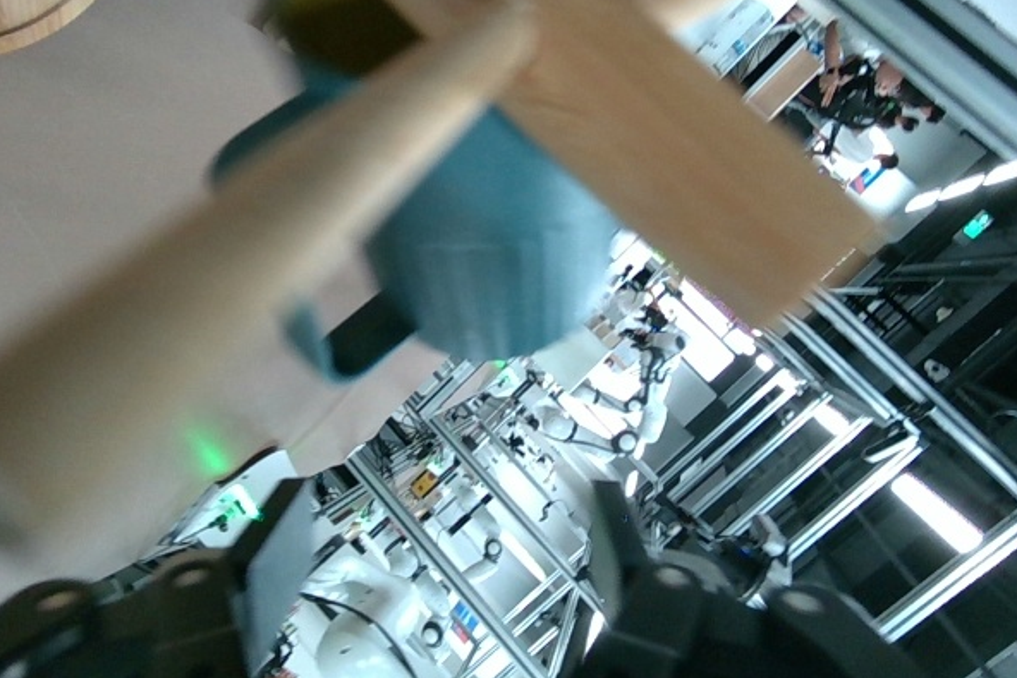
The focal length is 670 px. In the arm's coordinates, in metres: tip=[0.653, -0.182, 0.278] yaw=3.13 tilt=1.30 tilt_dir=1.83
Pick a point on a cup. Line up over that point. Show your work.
Cup: pixel (488, 251)
Where the gripper would land: (286, 347)
Offset right in the image ≈ 0.049 m
Offset up in the image ≈ 0.037 m
Image right, in the arm's axes = (cos(yaw), sin(yaw)) = (cos(3.13), sin(3.13)) = (-1.000, 0.012)
Image up, in the arm's axes = (-sin(yaw), cos(yaw)) = (-0.012, -1.000)
Move = offset right · image right + offset up · image up = 0.049 · (-1.000, 0.012) + 0.037 · (-0.012, -1.000) = (-0.049, -0.036) m
Goal = tip + move = (0.653, -0.182) + (-0.049, -0.036) = (0.604, -0.218) m
Distance to move = √((-0.049)² + (-0.036)²) = 0.061 m
Lined up before moving (within 0.02 m)? 0.061 ≥ 0.02, so no
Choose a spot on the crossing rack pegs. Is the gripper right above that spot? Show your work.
Crossing rack pegs: pixel (284, 265)
Where the gripper would land: (286, 347)
Offset right in the image ≈ 0.015 m
Offset up in the image ≈ 0.095 m
Image right, in the arm's axes = (cos(yaw), sin(yaw)) = (cos(3.13), sin(3.13)) = (-1.000, 0.012)
Image up, in the arm's axes = (-sin(yaw), cos(yaw)) = (-0.012, -1.000)
Move = offset right · image right + offset up · image up = 0.015 · (-1.000, 0.012) + 0.095 · (-0.012, -1.000) = (-0.016, -0.095) m
Goal = tip + move = (0.653, -0.182) + (-0.016, -0.095) = (0.637, -0.277) m
Distance to move = √((-0.016)² + (-0.095)²) = 0.096 m
Lined up (within 0.02 m)? 0.096 ≥ 0.02, so no
